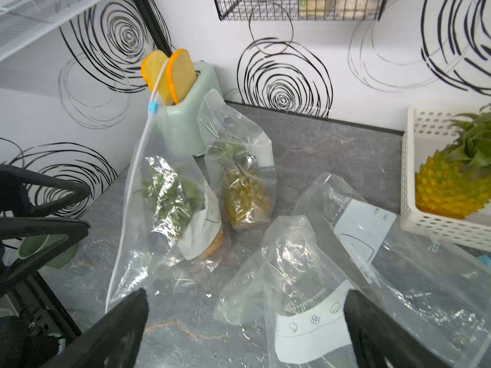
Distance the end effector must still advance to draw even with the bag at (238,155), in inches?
Roughly 13.5 in ahead of the tips.
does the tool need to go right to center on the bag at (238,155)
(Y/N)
N
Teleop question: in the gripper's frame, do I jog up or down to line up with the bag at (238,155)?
Move down.
